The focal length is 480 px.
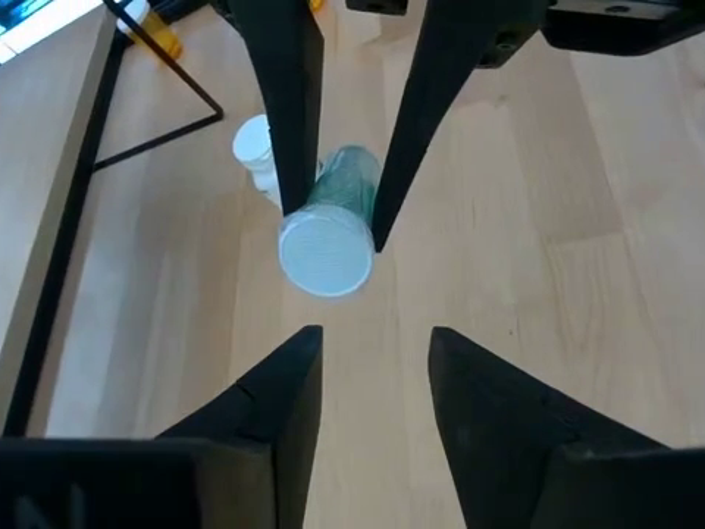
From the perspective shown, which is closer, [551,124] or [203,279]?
[551,124]

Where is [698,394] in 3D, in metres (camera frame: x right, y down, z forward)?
(0.171, 0.064, 0.239)

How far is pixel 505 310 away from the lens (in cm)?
29.5

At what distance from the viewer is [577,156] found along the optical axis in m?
0.314

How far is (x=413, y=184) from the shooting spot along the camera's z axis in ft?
1.184

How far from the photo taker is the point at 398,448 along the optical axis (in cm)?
29.0

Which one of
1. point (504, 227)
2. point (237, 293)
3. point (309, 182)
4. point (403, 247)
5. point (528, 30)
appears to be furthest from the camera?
point (237, 293)

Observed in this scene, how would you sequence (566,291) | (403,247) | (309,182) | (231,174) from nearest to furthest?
(309,182) < (566,291) < (403,247) < (231,174)

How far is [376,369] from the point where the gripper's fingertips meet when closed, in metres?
0.213

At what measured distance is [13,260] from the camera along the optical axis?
28.6 centimetres

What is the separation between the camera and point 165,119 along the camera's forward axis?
546 mm

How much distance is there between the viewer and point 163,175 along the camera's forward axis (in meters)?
0.505

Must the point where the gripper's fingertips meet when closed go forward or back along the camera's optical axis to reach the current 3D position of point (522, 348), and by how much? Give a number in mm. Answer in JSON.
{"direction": "forward", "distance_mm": 173}

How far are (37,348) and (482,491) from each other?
52.6 cm

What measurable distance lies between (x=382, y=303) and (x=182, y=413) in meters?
0.184

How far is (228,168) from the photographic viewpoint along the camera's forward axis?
463 mm

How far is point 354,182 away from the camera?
152 mm

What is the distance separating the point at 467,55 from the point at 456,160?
23.2 cm

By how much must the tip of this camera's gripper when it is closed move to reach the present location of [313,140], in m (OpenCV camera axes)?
(-0.018, -0.059, 0.039)

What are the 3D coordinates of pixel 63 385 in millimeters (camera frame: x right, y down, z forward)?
(-279, 117, 444)

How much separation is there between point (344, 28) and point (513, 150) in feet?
0.773

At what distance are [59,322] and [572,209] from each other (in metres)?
0.491

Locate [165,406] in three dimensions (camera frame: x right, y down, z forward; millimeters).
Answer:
(-154, 116, 381)

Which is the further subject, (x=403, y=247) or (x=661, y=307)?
(x=403, y=247)

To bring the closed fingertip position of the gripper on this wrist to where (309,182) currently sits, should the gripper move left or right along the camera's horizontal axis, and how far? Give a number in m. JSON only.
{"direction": "left", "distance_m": 0.020}

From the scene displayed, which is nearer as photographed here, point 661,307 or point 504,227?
point 661,307

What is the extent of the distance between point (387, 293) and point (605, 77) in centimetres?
20.9
